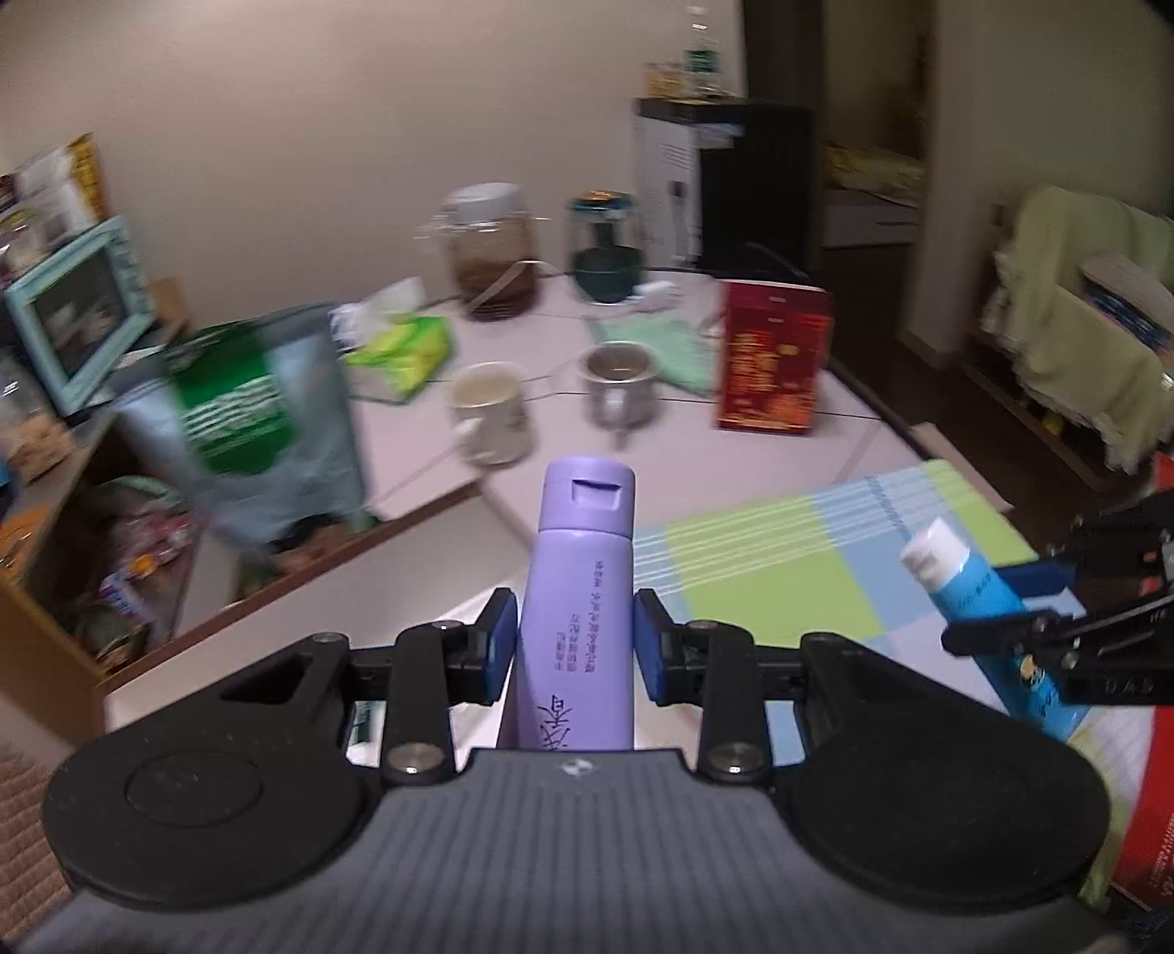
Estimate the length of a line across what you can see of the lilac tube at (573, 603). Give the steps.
Actual size ≈ 2.8 cm
Edge pixels: (523, 603), (633, 604)
Size in the image = √((633 − 523)² + (604 − 603)²) = 110 px
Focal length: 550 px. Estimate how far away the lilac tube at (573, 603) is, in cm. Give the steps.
Depth = focal length × actual size / size in the image = 550 × 2.8 / 110 = 14.0 cm
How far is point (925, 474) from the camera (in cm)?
49.6
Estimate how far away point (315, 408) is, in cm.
36.1
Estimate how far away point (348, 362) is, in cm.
68.3
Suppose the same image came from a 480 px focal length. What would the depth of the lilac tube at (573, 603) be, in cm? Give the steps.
Depth = focal length × actual size / size in the image = 480 × 2.8 / 110 = 12.2 cm
